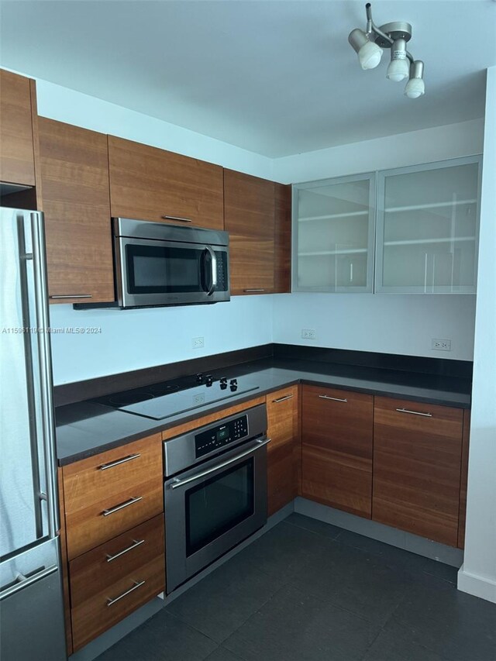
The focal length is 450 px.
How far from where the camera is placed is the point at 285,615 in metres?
2.02

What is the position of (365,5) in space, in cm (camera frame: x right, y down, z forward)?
(38, -106, 147)

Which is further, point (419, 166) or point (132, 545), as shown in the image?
point (419, 166)

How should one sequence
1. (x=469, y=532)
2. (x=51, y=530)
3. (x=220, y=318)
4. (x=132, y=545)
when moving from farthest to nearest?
1. (x=220, y=318)
2. (x=469, y=532)
3. (x=132, y=545)
4. (x=51, y=530)

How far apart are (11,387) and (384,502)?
2.00 m

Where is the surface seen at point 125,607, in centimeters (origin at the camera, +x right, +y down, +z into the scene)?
(-50, 112, 182)

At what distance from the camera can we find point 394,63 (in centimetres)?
159

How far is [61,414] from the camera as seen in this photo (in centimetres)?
205

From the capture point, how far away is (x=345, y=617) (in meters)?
2.00

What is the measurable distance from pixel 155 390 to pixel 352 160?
6.58ft

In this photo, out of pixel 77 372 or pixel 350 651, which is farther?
pixel 77 372

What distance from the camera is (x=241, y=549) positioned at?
2.49 m

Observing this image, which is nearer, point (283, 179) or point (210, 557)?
point (210, 557)

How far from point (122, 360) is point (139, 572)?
104 cm

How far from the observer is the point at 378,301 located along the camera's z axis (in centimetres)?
298

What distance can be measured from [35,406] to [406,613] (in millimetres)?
1832

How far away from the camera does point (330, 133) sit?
2816 millimetres

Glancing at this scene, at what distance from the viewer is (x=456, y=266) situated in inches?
94.9

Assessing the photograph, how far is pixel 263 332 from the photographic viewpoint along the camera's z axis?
3.48 metres

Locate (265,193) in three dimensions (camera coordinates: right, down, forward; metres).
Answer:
(0.11, -0.88, 2.90)

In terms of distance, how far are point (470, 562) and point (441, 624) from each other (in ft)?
1.15

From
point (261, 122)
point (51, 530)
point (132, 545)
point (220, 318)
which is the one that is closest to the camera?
point (51, 530)

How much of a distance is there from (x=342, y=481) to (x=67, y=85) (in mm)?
2507
